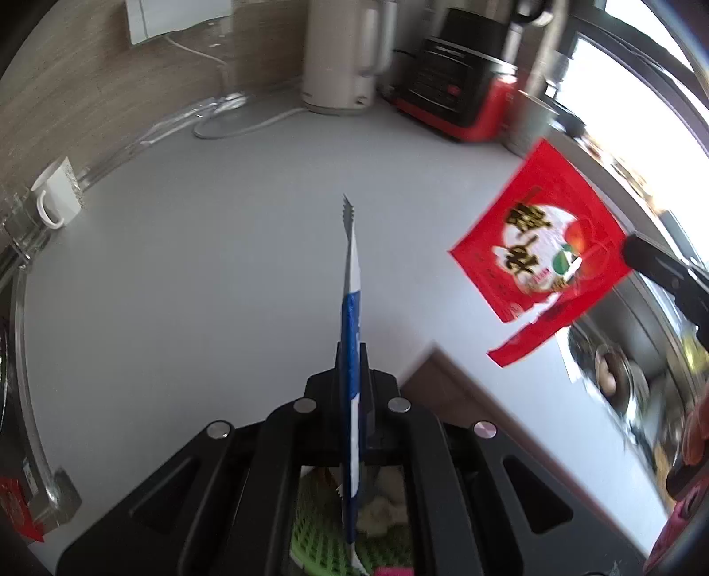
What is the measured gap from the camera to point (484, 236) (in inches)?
6.76

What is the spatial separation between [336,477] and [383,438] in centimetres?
13.5

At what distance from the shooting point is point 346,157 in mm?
361

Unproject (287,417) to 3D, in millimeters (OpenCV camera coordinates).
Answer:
(-18, 38, 73)

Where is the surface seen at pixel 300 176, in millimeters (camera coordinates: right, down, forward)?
(-63, -144, 327)

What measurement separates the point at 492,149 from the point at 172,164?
1.937ft

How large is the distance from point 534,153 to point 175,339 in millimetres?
302

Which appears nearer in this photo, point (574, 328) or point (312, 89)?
point (574, 328)

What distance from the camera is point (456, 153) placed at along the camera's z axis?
0.411 metres

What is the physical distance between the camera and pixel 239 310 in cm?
22.4

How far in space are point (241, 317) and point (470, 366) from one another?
0.663 ft

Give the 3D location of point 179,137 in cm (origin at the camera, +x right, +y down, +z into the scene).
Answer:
(-32.3, -29.0, 38.8)

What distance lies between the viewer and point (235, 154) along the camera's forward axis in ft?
1.154

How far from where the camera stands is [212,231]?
0.877 feet

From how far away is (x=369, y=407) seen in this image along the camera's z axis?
0.077 meters

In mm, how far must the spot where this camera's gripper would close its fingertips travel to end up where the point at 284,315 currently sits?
111

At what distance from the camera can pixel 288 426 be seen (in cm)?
6.9

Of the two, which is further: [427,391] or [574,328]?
[574,328]

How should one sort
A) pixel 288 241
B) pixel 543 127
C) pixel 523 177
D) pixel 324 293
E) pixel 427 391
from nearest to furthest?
pixel 523 177 < pixel 427 391 < pixel 324 293 < pixel 288 241 < pixel 543 127

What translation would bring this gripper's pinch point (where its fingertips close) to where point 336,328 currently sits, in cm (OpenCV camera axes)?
(-1.1, -0.2, 9.4)

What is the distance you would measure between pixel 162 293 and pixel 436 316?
0.263m

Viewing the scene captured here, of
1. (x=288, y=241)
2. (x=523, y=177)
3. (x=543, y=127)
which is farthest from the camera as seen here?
(x=543, y=127)

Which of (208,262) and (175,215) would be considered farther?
(175,215)

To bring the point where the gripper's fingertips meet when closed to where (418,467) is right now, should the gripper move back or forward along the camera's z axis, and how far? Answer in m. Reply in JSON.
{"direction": "back", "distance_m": 0.076}

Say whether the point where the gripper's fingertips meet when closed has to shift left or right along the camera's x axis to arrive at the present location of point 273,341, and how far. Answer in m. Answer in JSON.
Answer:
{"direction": "left", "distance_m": 0.061}

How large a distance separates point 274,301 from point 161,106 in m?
0.481

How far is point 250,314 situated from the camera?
0.223 metres
